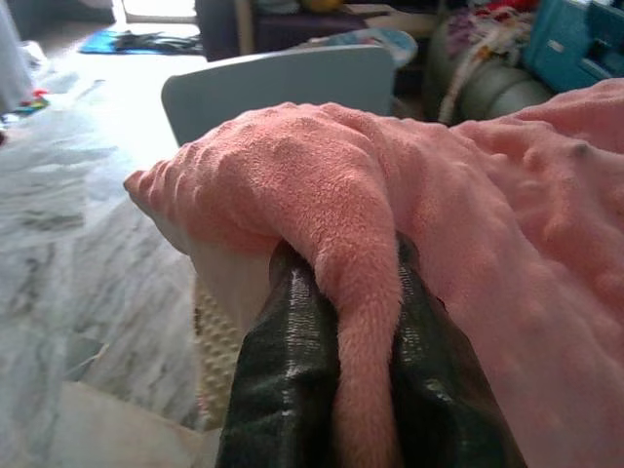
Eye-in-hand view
Input: I'm wondering how far the spot at (420, 292) is from the spot at (507, 39). Report lengths in millimetres. No need to be exact.
Output: 1366
Input: Distance from the spot at (170, 399) to the spot at (604, 70) in millimetres? No need to be exact.
Output: 1148
Input: What's the depth of the spot at (169, 389) in this frame in millimetres? No need to be exact.
Output: 866
Input: The spot at (169, 389) from the spot at (500, 175), distance in millimetres? No need to be exact.
Output: 895
